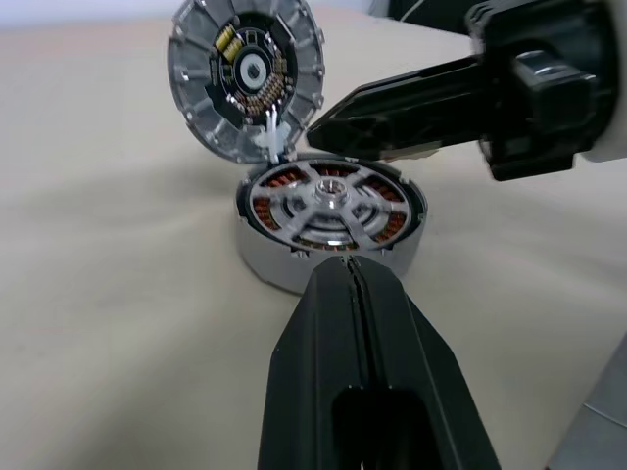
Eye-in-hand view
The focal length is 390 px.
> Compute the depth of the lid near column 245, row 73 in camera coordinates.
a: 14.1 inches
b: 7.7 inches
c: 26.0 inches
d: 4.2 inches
b
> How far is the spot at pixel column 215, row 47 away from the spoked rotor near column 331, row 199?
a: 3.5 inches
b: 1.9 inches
a
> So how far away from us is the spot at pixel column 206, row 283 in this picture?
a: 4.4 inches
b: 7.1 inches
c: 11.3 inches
b
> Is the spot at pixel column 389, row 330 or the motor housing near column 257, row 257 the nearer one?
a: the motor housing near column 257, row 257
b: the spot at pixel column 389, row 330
b
